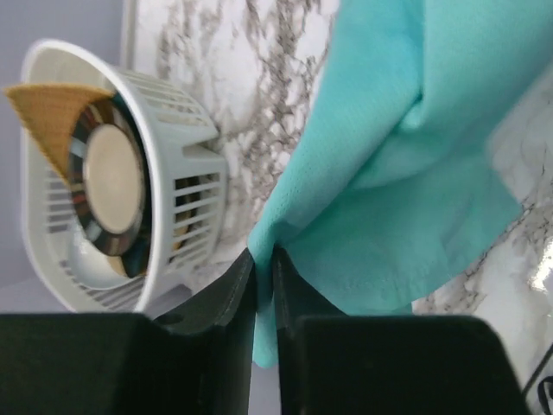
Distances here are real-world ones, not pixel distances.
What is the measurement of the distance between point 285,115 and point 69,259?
0.480 metres

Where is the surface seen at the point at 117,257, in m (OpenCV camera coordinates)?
(-0.240, 0.068, 0.500)

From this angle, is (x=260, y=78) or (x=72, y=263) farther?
(x=72, y=263)

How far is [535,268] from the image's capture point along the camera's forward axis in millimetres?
344

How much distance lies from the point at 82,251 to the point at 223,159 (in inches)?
13.09

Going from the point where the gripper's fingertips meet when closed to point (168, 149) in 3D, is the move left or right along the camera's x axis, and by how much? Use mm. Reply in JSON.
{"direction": "left", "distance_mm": 127}

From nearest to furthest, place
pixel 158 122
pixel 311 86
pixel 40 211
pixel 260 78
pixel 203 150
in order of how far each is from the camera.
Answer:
pixel 158 122
pixel 311 86
pixel 260 78
pixel 203 150
pixel 40 211

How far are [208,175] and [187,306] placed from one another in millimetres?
422

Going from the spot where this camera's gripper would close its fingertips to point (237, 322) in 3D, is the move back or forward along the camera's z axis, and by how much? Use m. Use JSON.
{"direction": "back", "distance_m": 0.072}

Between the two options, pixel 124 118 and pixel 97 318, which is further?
pixel 124 118

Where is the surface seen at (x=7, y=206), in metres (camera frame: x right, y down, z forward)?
(-0.455, -0.009, 0.561)

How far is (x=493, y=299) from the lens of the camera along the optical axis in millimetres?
370

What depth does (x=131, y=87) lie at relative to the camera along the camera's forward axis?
1.279 ft

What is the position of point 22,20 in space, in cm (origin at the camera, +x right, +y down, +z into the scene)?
(-37.1, -27.6, 48.5)

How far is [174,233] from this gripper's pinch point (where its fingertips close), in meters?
0.324

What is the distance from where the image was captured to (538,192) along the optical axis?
33.0cm

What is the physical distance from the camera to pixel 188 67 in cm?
53.3

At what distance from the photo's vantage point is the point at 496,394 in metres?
0.029

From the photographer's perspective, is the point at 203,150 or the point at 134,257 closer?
the point at 134,257

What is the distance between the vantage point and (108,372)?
30 millimetres

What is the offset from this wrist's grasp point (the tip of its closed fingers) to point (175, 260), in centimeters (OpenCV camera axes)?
(-13.9, 5.0, 32.8)

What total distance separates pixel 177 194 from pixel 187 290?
11.40 inches

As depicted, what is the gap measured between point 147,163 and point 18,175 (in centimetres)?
30.1

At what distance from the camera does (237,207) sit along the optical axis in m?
0.537

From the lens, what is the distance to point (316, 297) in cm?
8.8

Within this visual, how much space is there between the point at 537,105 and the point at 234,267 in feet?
1.150

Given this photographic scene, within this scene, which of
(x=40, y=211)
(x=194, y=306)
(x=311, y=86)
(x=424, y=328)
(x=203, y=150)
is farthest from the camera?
(x=40, y=211)
